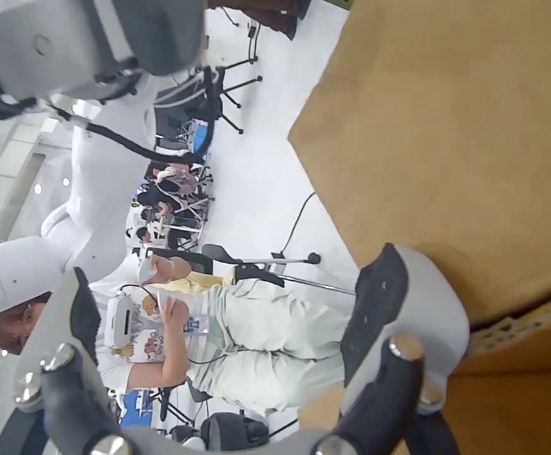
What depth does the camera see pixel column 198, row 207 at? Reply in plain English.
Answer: Around 383.3cm.
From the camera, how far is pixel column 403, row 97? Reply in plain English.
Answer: 11.1cm, roughly.
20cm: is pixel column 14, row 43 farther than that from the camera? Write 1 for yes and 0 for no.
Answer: 0
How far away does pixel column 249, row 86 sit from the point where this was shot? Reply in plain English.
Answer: It's about 322.5cm away.
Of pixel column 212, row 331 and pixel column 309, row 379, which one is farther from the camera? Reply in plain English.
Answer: Pixel column 212, row 331, by depth.
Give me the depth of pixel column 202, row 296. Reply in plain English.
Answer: Its depth is about 105.0cm.
